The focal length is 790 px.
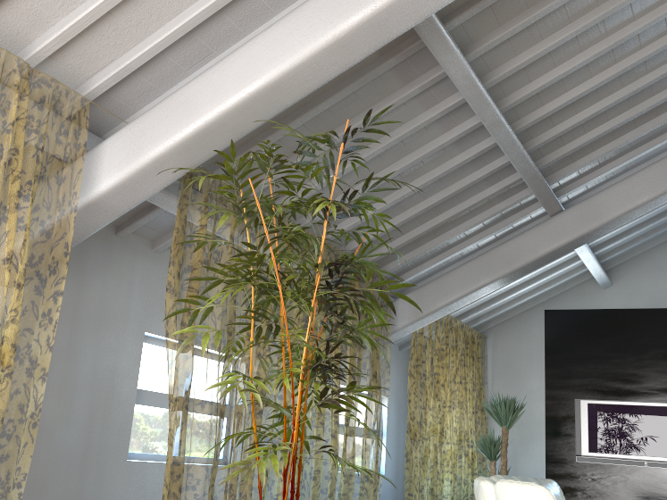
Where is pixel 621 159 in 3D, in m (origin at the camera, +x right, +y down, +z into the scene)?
(2.74, -0.87, 7.66)

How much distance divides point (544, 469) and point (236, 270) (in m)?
7.78

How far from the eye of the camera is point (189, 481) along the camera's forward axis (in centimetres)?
833

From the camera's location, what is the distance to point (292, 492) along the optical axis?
12.1 feet

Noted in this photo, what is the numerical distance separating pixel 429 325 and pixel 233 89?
15604 mm

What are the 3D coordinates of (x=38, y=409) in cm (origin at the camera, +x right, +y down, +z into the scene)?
(-299, 162, 796)

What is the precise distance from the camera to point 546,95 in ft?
20.3

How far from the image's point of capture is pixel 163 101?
4218 mm

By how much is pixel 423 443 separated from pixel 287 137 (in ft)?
42.9

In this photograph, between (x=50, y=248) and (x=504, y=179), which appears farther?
(x=50, y=248)

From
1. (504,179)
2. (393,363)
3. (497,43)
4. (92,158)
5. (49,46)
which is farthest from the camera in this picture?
(393,363)

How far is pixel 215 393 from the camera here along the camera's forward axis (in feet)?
26.5

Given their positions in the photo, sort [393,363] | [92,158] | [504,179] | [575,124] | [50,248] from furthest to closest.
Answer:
[393,363], [50,248], [504,179], [575,124], [92,158]

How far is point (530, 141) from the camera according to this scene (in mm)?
6734

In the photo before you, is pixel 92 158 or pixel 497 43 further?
pixel 497 43

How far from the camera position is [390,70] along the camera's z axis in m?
5.19

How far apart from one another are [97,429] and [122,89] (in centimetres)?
239

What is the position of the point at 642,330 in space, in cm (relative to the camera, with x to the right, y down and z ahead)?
(325, 85, 854)

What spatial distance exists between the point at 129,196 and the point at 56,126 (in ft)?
16.3

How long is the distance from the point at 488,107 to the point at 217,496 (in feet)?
17.8

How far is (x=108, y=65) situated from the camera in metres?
4.26

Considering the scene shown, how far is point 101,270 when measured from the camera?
18.1 ft
